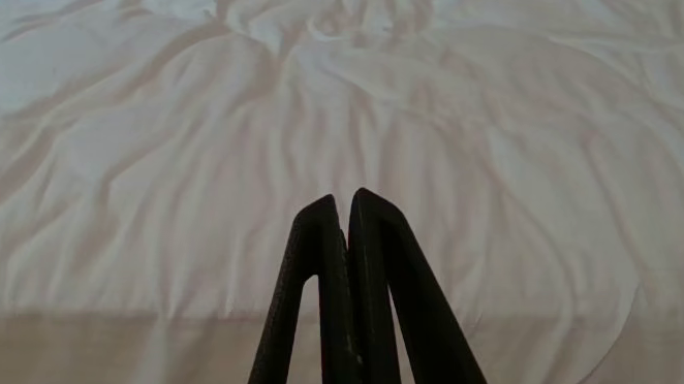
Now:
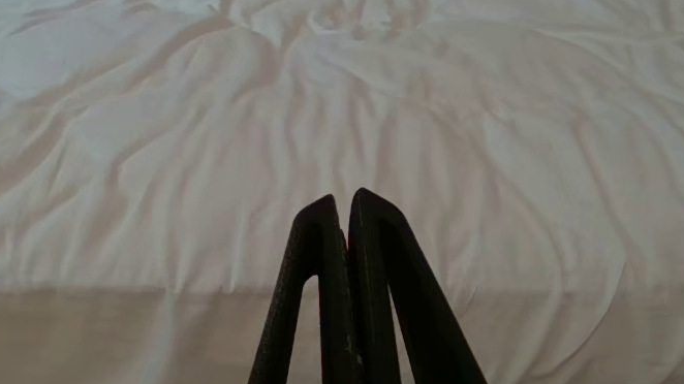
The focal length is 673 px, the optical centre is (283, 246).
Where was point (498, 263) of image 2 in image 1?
[505, 286]
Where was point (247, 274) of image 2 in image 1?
[243, 297]
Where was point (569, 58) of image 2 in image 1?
[578, 66]
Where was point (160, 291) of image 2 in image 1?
[152, 316]
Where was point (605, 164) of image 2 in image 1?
[617, 180]
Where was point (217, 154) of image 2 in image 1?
[212, 170]
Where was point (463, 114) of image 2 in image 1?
[468, 126]
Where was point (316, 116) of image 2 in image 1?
[316, 129]
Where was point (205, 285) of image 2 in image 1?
[199, 309]
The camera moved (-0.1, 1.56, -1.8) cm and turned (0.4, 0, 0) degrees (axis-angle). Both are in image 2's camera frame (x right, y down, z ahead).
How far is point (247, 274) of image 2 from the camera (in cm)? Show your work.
Match in image 1: (243, 297)
Lens distortion: small
Corrected for the turn = (243, 297) rotated by (-0.4, 0, 0) degrees = (243, 302)
Disparity in y = 302 - 274 = 28 px
Pixels from centre = 302 - 246 = 56 px
Depth = (focal length × move down - pixels from centre × move ahead) / disparity = (673 × 1.56 - 56 × (-1.8)) / 28 = (1049.88 - (-100.8)) / 28 = 1150.68 / 28 = 41.1 cm
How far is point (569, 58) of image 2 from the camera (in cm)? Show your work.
Match in image 1: (578, 66)
Lens distortion: small
Corrected for the turn = (578, 66) rotated by (-0.4, 0, 0) degrees = (577, 71)
Disparity in y = 71 - 58 = 13 px
Pixels from centre = 71 - 246 = -175 px
Depth = (focal length × move down - pixels from centre × move ahead) / disparity = (673 × 1.56 - (-175) × (-1.8)) / 13 = (1049.88 - 315) / 13 = 734.88 / 13 = 56.5 cm
